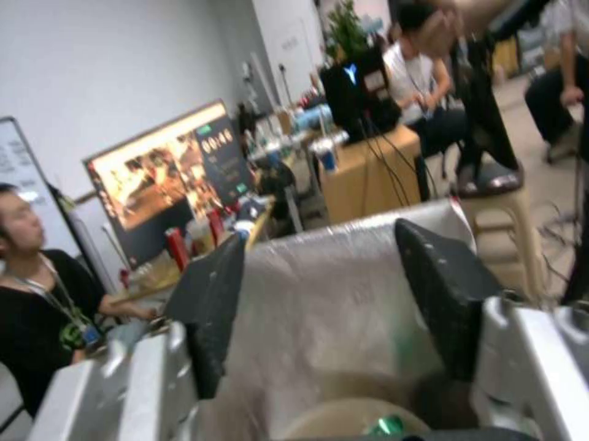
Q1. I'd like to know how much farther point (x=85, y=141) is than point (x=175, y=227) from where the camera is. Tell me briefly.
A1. by 1.41 m

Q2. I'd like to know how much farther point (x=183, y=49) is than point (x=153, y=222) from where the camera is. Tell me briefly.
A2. by 2.95 m

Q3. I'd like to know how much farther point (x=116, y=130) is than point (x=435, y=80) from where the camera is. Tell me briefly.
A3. by 0.67 m

